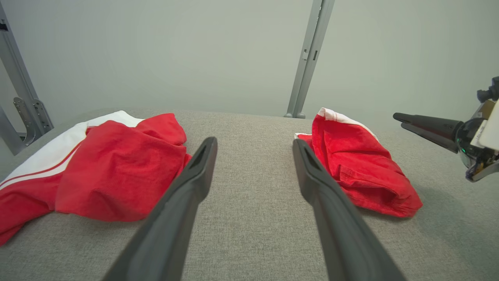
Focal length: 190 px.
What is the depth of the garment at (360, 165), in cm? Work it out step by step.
Physical size ≈ 17.3 cm
Endpoints: (316, 115), (406, 216)
Apparent size = sqrt((406 - 316)^2 + (216 - 115)^2) = 135 px
Depth = focal length * physical size / apparent size = 190 * 17.3 / 135 = 24.3 cm
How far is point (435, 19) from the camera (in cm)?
60.9
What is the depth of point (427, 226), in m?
0.232
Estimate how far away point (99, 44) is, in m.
0.491
